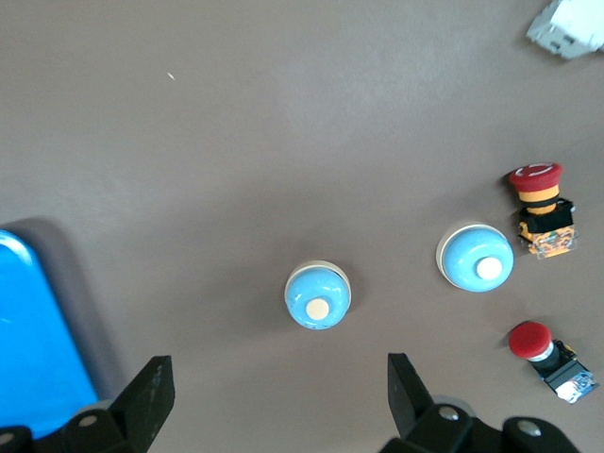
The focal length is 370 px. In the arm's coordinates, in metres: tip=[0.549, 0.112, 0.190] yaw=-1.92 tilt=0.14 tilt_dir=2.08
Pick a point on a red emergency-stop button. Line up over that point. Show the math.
Red emergency-stop button: pixel (535, 176)
Spot straight below the gripper: (309, 244)
Offset right in the picture ≈ 0.189 m
Offset up in the picture ≈ 0.067 m
Picture right, in the arm's axes = (cos(yaw), sin(yaw)) = (cos(-1.92), sin(-1.92)) = (-0.342, -0.940)
Picture up, in the arm's axes = (-sin(yaw), cos(yaw)) = (0.940, -0.342)
Move = offset right × picture right + offset up × picture up = 0.189 × (-0.342, -0.940) + 0.067 × (0.940, -0.342) = (-0.002, -0.201) m
New position = tip + move = (0.549, 0.112) + (-0.002, -0.201) = (0.547, -0.089) m
Distance to move = √((-0.002)² + (-0.201)²) = 0.201 m
Lined up before the move (within 0.02 m)? 0.201 ≥ 0.02, so no
